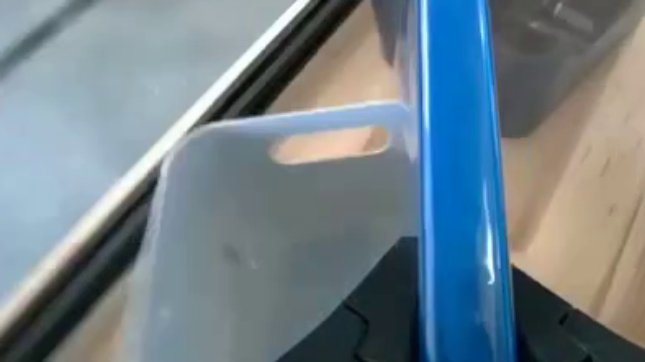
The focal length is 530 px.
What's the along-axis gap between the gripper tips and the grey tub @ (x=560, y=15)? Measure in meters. Looks like 0.305 m.
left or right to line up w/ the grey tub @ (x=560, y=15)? Right, I think.
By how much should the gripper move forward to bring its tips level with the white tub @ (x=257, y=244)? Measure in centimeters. Approximately 16.3 cm.
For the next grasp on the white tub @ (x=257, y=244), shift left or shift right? Should be left.
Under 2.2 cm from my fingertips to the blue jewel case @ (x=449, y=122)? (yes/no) no
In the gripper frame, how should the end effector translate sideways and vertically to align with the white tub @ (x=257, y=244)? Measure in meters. The gripper should go 0.089 m left and 0.080 m down.
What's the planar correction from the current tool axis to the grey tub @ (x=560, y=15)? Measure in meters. The in-plane displacement from the gripper axis to the grey tub @ (x=560, y=15) amounts to 0.105 m right and 0.033 m up.
